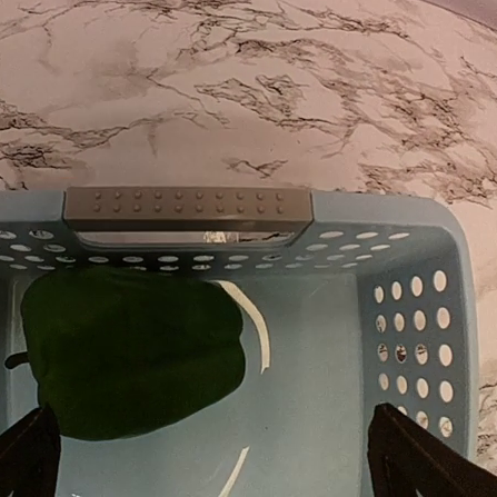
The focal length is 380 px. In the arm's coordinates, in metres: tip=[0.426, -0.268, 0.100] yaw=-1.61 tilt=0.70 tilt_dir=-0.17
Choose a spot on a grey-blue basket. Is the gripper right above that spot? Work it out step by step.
Grey-blue basket: pixel (364, 297)
Where the gripper would land: (201, 407)
Gap right in the picture ≈ 0.091 m
Gap up in the picture ≈ 0.045 m
Picture right, in the arm's axes = (cos(yaw), sin(yaw)) = (cos(-1.61), sin(-1.61)) = (-0.039, -0.999)
Picture up, in the arm's axes = (-sin(yaw), cos(yaw)) = (0.999, -0.039)
Move = gap right × picture right + gap up × picture up = 0.091 × (-0.039, -0.999) + 0.045 × (0.999, -0.039) = (0.041, -0.093) m
Target = tip + move = (0.426, -0.268) + (0.041, -0.093) = (0.467, -0.361) m
Length of the move = √(0.041² + (-0.093)²) = 0.102 m
Lined up (within 0.02 m)? 0.102 ≥ 0.02, so no
